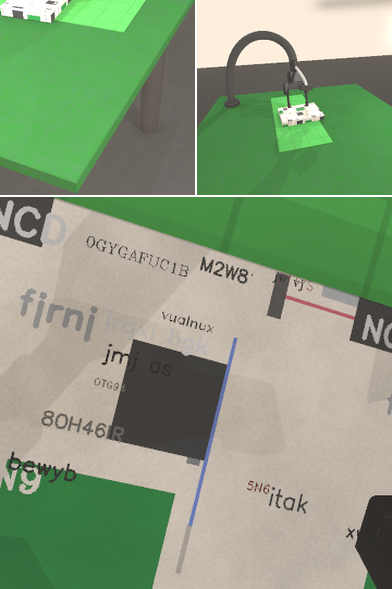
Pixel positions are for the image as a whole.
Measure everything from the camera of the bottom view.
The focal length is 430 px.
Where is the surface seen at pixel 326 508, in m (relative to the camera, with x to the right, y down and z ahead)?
(0.041, 0.037, 0.142)

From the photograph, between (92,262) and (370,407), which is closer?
(92,262)

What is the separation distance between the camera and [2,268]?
114 millimetres

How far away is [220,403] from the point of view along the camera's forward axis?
132 mm

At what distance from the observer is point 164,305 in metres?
0.126

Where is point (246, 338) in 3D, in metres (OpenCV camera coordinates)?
(0.015, -0.017, 0.134)

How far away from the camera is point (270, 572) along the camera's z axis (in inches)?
5.41

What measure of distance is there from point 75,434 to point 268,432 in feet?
0.192

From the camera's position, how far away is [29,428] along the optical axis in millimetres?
116

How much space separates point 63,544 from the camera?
12.0 cm

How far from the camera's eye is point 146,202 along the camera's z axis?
0.152 meters

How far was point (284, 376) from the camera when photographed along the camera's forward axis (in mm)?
137

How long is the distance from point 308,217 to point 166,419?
10.0 cm

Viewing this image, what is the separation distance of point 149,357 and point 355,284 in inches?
3.78
